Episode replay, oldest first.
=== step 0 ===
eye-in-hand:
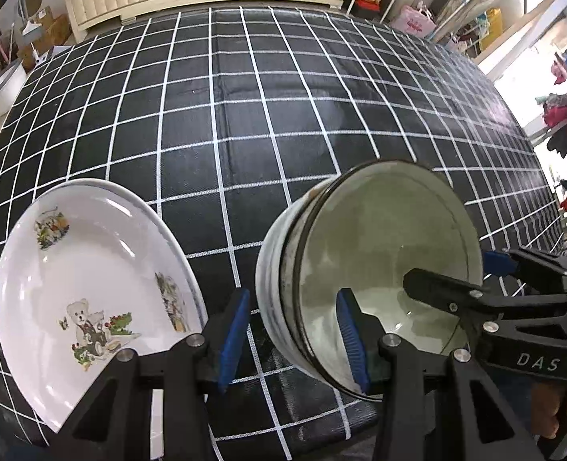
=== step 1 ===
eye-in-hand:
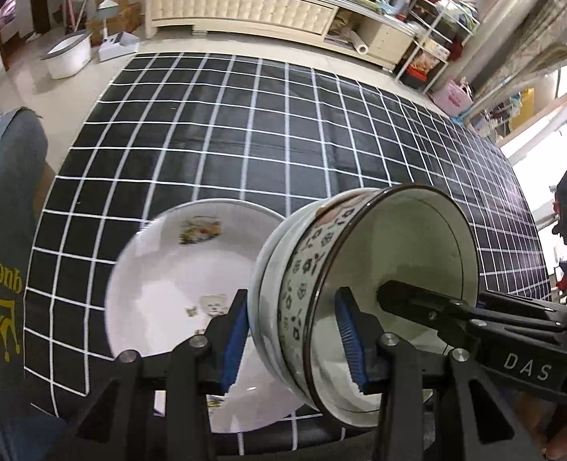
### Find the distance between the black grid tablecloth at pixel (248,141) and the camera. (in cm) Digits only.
28.9

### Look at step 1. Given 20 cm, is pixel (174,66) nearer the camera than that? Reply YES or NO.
NO.

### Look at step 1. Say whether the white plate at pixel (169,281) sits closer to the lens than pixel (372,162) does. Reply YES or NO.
YES.

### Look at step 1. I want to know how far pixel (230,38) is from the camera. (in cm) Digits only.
112.9

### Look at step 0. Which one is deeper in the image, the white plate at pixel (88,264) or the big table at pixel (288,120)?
big table

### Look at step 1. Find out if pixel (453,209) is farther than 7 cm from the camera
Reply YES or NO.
YES.

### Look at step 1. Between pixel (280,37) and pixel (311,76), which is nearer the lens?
pixel (311,76)

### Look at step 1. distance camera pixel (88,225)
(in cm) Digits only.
19.9

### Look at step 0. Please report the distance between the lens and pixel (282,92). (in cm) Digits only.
22.4

